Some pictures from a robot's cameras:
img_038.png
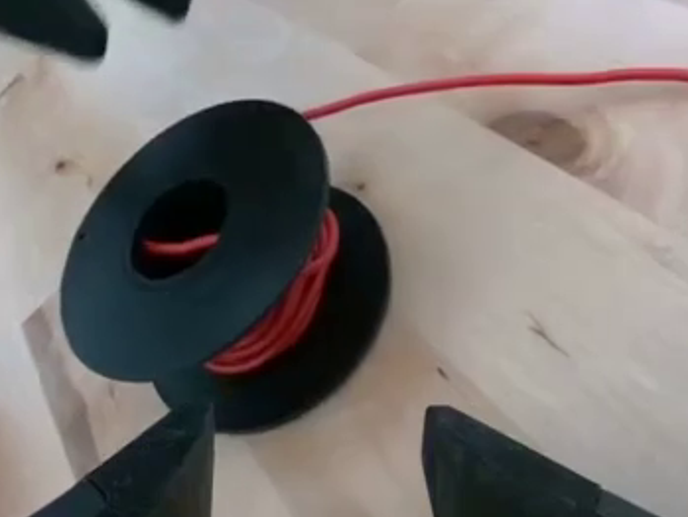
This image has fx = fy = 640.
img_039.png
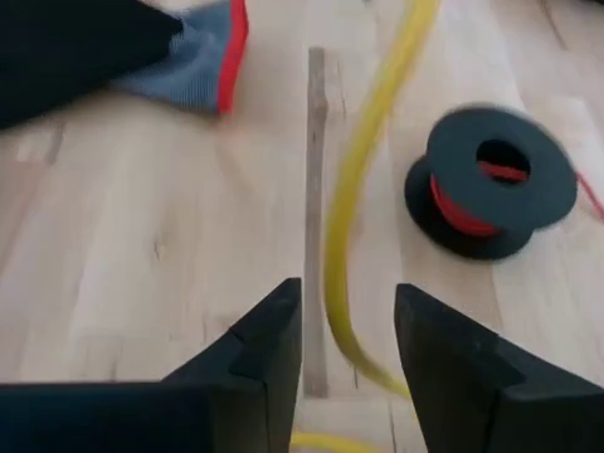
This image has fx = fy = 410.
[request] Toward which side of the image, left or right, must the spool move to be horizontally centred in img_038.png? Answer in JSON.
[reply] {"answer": "right"}
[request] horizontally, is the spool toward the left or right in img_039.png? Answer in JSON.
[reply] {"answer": "right"}
